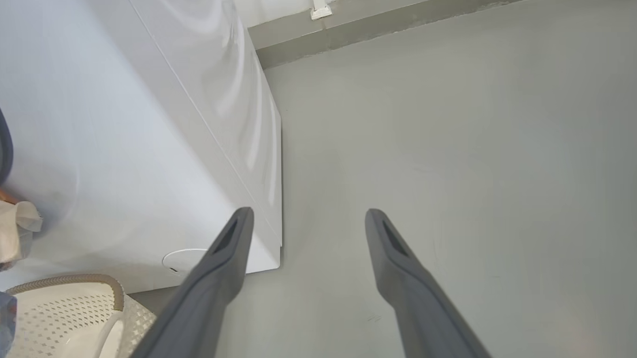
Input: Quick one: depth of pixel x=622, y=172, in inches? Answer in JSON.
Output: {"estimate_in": 16.3}
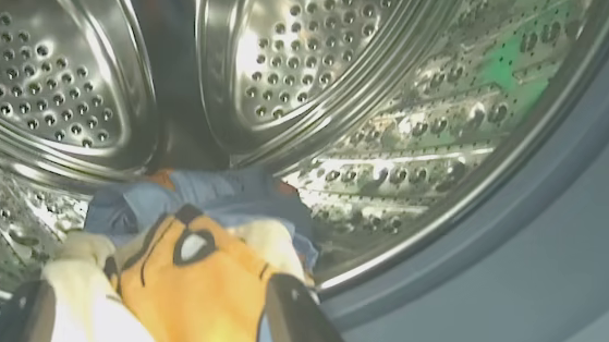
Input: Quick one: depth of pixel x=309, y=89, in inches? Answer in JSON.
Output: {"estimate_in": 20.8}
